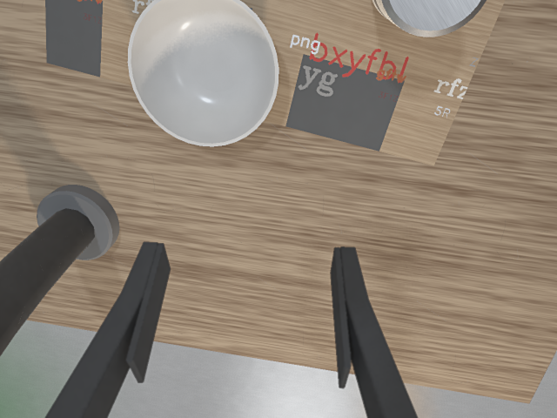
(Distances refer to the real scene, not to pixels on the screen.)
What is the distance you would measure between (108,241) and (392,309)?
1.108 ft

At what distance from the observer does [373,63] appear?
39.6 cm

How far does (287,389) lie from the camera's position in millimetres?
1573

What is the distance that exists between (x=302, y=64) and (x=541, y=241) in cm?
30.4

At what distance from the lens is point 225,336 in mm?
569

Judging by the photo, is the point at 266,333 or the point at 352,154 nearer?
the point at 352,154

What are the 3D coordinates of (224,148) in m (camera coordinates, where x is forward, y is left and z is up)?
(0.452, 0.055, 0.062)

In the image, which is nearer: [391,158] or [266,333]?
[391,158]

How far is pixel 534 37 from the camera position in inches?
14.60

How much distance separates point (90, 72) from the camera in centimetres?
43.5

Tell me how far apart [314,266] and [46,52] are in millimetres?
354

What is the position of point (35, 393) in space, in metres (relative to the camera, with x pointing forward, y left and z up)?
(1.770, 0.979, -0.741)

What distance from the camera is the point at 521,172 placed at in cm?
42.4

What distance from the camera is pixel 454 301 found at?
49.9 centimetres

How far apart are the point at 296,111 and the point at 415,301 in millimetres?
259

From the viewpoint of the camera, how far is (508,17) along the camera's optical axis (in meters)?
0.367

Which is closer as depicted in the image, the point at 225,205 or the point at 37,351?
the point at 225,205
